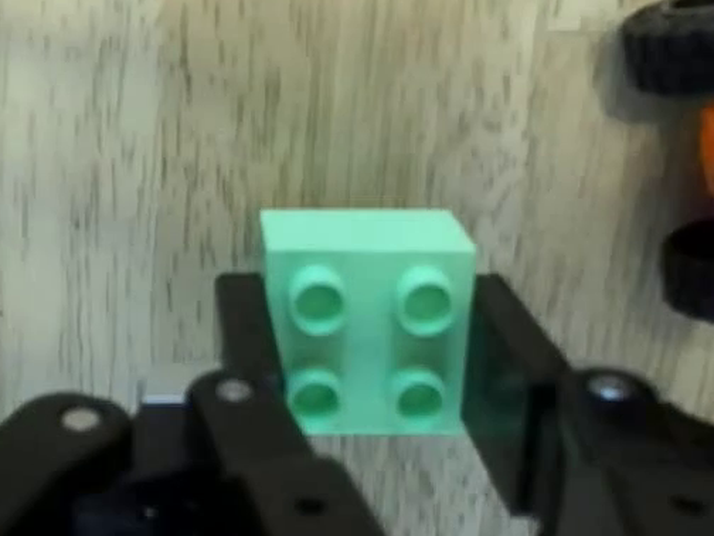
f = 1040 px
Query: Which object, the point at 499,353 or the point at 675,165, has more distance to the camera?
Result: The point at 675,165.
Query: How much distance separates the camera from the point at 656,366? No need to be exact.
Result: 8 in.
Query: distance camera the point at 2,301
No need to be exact.
Result: 7 in.
Query: Let me know the depth of the point at 393,165. No need to be exact.
Result: 7 in.
